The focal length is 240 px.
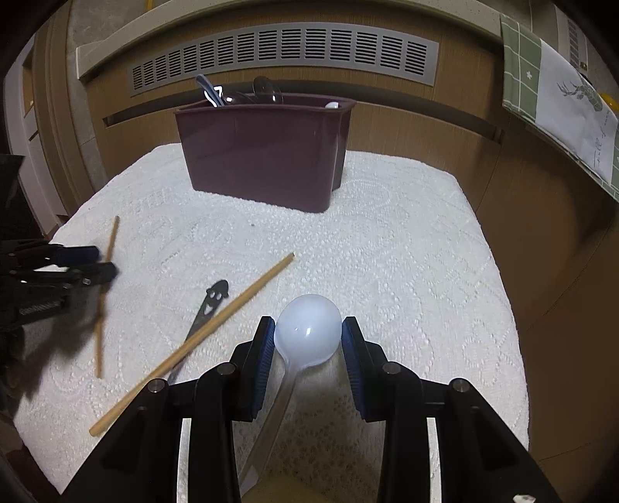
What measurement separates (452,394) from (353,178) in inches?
10.85

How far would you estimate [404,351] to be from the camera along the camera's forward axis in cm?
13.7

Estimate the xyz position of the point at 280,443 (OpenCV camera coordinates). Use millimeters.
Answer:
(-15, 95, 99)

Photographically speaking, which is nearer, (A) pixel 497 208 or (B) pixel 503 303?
(B) pixel 503 303

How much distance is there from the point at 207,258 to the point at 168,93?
0.403 meters

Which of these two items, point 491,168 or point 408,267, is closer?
point 408,267

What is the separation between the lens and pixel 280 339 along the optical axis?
0.119 metres

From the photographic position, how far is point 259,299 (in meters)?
0.162

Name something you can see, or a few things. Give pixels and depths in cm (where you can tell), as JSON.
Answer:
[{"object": "chopstick", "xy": [200, 336], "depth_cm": 13.6}, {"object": "green towel", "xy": [557, 109]}, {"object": "black spoon handle", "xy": [208, 306], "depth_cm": 15.7}, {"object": "white plastic spoon", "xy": [307, 329], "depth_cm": 11.7}, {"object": "white textured cloth", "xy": [406, 271], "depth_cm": 18.3}, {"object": "vent grille", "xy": [286, 50]}]

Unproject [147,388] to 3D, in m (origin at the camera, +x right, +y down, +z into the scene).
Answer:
(-0.056, 0.044, 0.061)

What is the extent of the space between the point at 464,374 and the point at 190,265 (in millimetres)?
222

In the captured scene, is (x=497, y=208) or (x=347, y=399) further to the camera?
(x=497, y=208)

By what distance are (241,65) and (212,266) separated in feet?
1.124

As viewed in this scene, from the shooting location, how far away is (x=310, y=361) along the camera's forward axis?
0.116 m

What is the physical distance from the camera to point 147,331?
137mm

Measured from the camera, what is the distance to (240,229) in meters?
0.214

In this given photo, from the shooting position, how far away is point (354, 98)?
30.4cm

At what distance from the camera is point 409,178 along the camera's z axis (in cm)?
30.0
